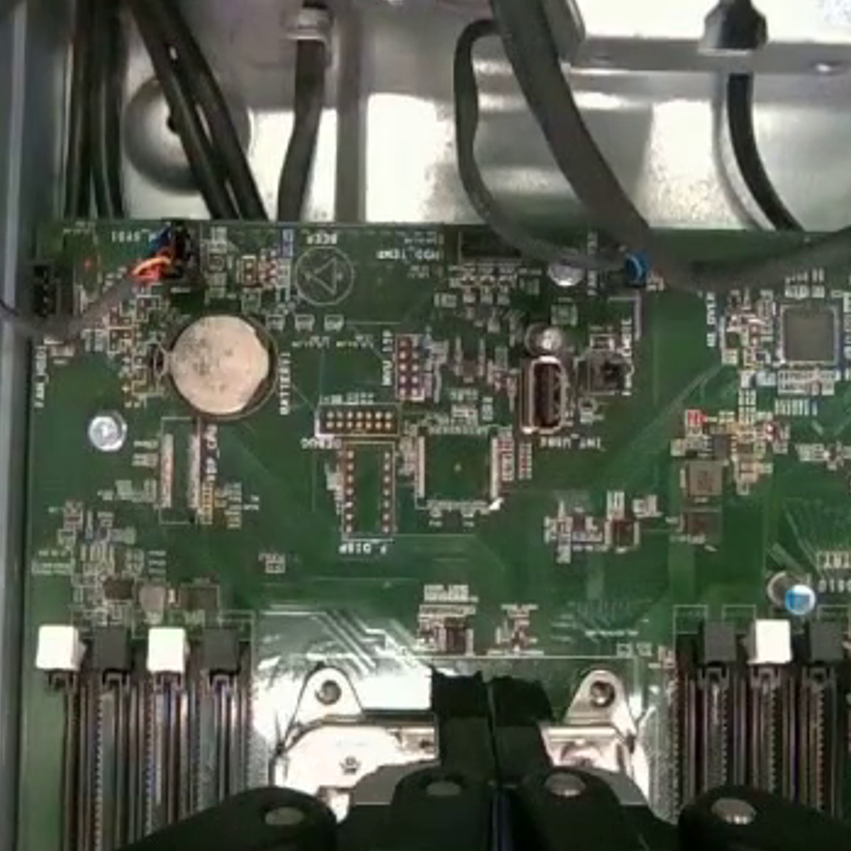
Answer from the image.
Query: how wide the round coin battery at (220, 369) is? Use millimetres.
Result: It's about 21 mm across.
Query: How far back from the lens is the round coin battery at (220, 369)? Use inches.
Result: I'd estimate 7.7 in.
